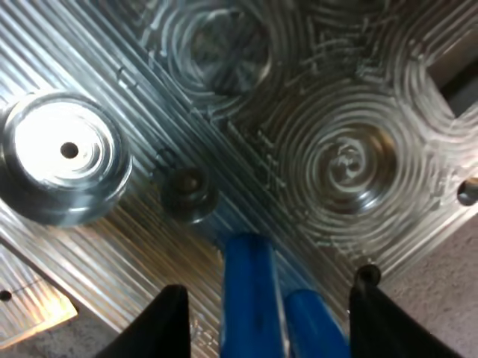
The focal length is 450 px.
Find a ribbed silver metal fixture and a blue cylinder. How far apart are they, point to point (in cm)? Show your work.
Ribbed silver metal fixture: at (65, 164), depth ≈ 14.0 cm
Blue cylinder: at (252, 324), depth ≈ 11.5 cm
Gap in the image plane ≈ 7.1 cm
Depth gap = 14.0 - 11.5 = 2.5 cm
Straight-line distance = sqrt(gap in the image plane^2 + depth gap^2) = sqrt(7.1^2 + 2.5^2) = 7.5 cm
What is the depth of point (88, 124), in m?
0.136
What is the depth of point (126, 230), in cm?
14.6
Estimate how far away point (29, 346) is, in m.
0.213
